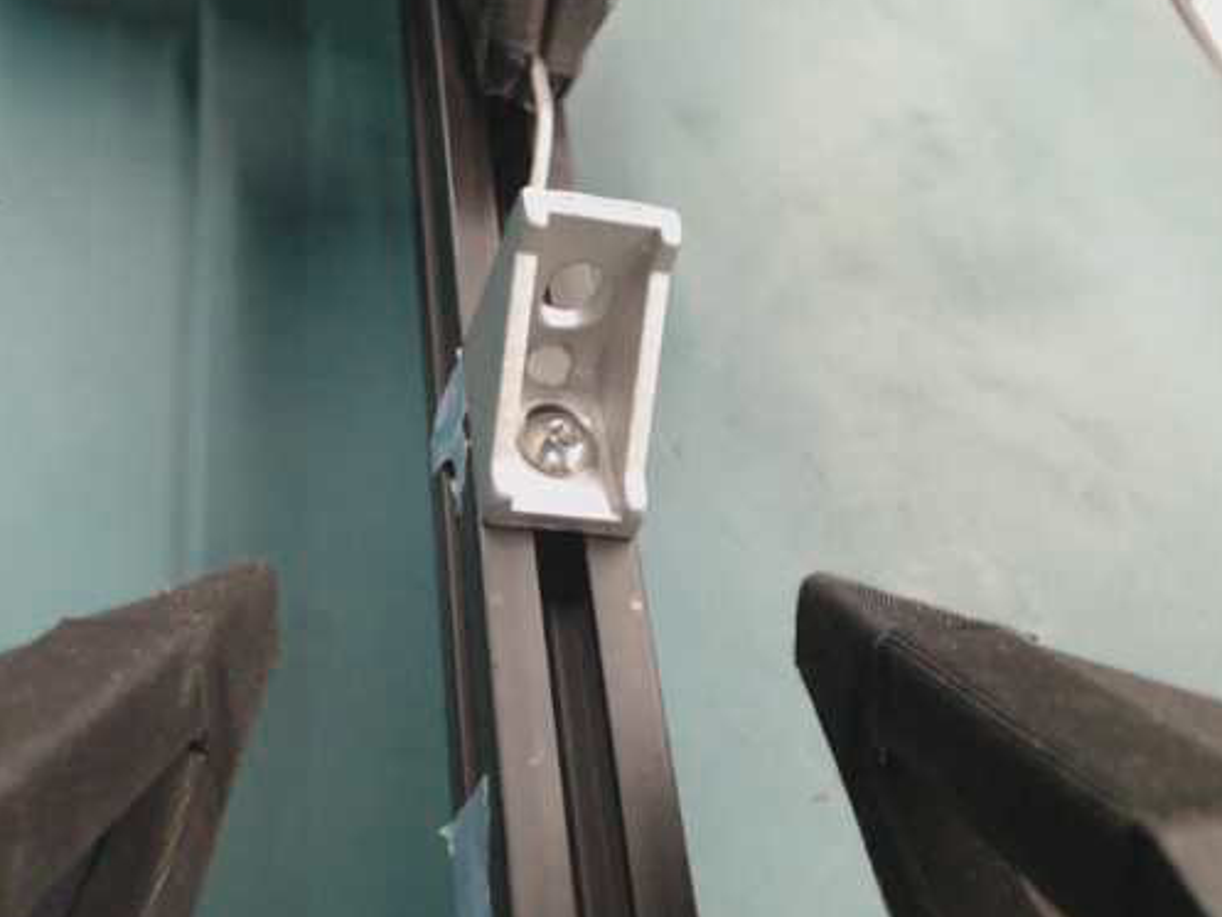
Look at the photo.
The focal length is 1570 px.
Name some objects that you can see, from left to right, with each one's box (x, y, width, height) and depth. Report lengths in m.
blue tape piece: [430, 352, 40, 162]; 0.198 m
silver metal bracket: [465, 187, 216, 351]; 0.191 m

